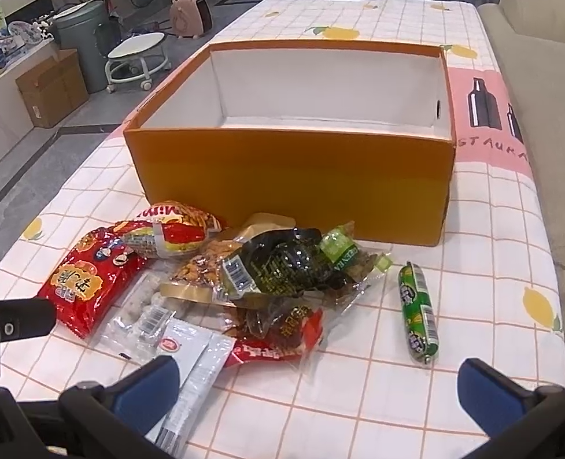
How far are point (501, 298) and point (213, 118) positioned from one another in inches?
16.59

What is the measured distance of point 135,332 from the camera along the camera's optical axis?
1.120 feet

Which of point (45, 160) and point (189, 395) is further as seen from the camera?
point (45, 160)

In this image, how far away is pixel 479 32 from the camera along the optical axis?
0.81 m

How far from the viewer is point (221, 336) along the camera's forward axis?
12.59 inches

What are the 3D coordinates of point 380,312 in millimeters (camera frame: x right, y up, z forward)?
(80, -68, 347)

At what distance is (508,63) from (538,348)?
0.63 m

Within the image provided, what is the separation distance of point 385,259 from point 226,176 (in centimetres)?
16.0

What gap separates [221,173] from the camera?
39.2 centimetres

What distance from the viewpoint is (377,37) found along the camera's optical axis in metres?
0.80

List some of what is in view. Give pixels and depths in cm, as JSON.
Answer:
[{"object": "red packet", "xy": [90, 285], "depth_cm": 37.5}, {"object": "dark green packet", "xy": [281, 265], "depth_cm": 32.6}, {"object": "green sausage", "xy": [420, 314], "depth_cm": 31.5}, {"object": "empty orange box", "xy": [292, 181], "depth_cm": 37.9}, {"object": "white sachet", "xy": [194, 360], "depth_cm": 31.2}]

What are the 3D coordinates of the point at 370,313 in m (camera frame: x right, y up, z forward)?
(0.072, -0.069, 0.348)

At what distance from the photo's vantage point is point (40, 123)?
5.416ft

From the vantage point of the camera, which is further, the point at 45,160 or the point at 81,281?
the point at 45,160

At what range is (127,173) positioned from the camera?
53.4 cm

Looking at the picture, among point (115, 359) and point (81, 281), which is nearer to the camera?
point (115, 359)

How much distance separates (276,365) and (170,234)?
0.470 feet

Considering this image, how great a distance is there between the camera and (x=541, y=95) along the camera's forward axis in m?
0.60
